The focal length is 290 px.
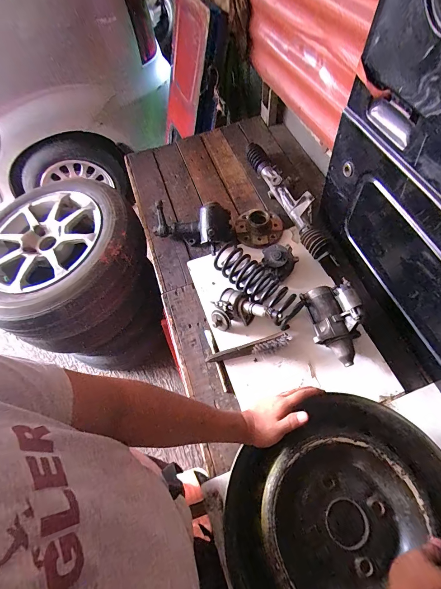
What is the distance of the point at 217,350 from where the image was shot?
732mm

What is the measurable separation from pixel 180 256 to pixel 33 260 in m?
0.469

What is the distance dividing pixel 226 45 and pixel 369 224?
2.778 ft

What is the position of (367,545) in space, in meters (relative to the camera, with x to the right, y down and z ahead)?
(0.225, 0.384, 0.452)

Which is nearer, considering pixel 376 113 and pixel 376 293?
pixel 376 113

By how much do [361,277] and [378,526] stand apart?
521mm

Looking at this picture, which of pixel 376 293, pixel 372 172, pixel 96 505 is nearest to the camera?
pixel 96 505

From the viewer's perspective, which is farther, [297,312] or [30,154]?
[30,154]

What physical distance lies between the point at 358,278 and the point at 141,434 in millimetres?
640

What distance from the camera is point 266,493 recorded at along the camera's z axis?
47.3 cm

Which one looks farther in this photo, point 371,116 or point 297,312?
point 297,312

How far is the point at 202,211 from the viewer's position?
2.710ft

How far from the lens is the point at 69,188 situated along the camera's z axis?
3.365 ft

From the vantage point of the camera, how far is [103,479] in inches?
10.64

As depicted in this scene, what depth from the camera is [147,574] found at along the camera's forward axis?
25.6cm

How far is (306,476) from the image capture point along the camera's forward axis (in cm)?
49.7

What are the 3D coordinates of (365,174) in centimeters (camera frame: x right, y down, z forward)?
(32.4, -26.8, 65.8)

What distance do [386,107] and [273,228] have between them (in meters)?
0.389

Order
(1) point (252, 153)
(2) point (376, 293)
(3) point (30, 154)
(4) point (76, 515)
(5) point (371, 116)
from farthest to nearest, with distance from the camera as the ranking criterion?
(3) point (30, 154)
(1) point (252, 153)
(2) point (376, 293)
(5) point (371, 116)
(4) point (76, 515)

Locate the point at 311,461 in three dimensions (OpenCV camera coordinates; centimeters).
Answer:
(15.5, 28.4, 50.3)

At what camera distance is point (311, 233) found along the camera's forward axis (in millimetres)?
824

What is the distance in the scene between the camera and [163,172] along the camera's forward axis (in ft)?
3.525

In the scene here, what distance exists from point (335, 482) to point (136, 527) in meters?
0.354
